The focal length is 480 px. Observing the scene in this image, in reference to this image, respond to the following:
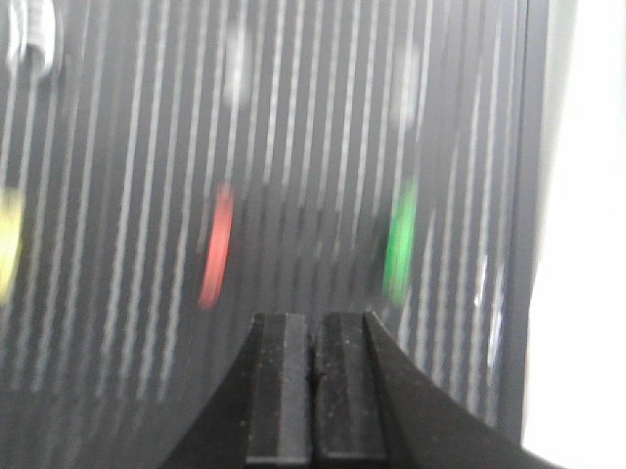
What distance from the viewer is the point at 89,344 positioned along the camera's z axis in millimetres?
403

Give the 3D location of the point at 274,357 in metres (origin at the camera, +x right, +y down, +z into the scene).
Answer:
(-0.007, 0.027, 0.094)

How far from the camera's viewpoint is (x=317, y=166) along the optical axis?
0.422 metres

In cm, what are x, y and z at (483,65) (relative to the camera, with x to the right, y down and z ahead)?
(15.6, -14.0, 44.2)

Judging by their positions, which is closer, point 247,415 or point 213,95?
point 247,415

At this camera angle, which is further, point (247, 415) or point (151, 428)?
point (151, 428)

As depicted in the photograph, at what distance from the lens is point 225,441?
0.230 ft

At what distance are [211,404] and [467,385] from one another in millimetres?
396

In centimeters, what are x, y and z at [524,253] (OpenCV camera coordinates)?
(19.1, 3.0, 43.7)

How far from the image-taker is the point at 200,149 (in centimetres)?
41.3

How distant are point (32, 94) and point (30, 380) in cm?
23.5

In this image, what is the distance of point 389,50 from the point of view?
43.4cm

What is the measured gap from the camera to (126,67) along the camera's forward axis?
1.353 ft

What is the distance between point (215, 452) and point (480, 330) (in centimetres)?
40.5

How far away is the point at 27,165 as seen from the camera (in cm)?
40.0

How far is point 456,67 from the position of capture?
1.443ft

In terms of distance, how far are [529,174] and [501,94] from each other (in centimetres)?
7.7

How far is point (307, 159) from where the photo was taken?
42.2 cm

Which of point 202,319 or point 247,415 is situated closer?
point 247,415

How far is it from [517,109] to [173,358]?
37.4 centimetres

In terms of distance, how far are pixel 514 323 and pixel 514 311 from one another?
0.037 feet
